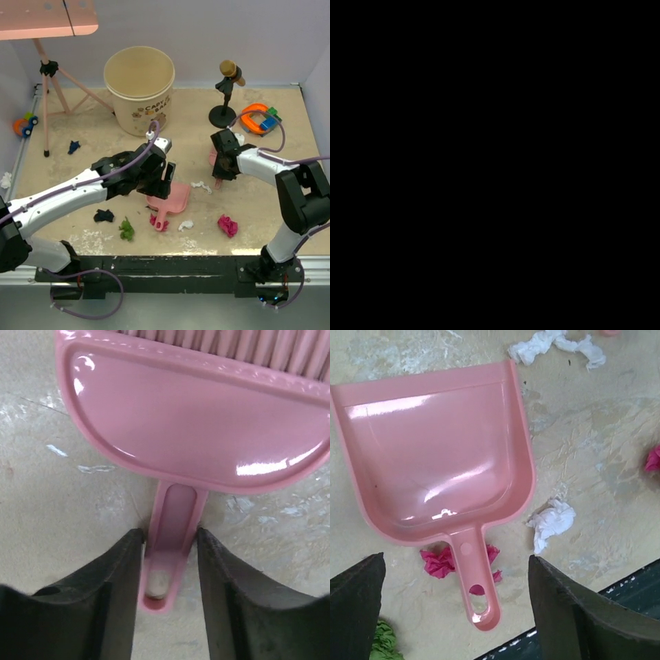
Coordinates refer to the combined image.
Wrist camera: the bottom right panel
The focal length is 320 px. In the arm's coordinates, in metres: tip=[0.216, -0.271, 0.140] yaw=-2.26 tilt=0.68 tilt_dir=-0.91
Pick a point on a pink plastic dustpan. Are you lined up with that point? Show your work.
Pink plastic dustpan: pixel (435, 458)
Going straight down, the gripper lands at: (435, 510)
Offset right in the picture ~ 0.000 m
Offset up in the picture ~ 0.044 m
Picture right, in the arm's axes = (cos(yaw), sin(yaw)) = (cos(-2.26), sin(-2.26)) = (-0.636, -0.772)
Picture up, in the arm's axes = (-sin(yaw), cos(yaw)) = (0.772, -0.636)
Move = offset right * picture right + offset up * picture up = 0.000 * (-0.636, -0.772) + 0.044 * (0.772, -0.636) = (0.034, -0.028) m
New position = tip + move = (0.216, -0.271) + (0.034, -0.028) = (0.250, -0.299) m
Length of the move = sqrt(0.034**2 + (-0.028)**2) = 0.044 m
Lined up (within 0.02 m)? 0.044 >= 0.02, so no
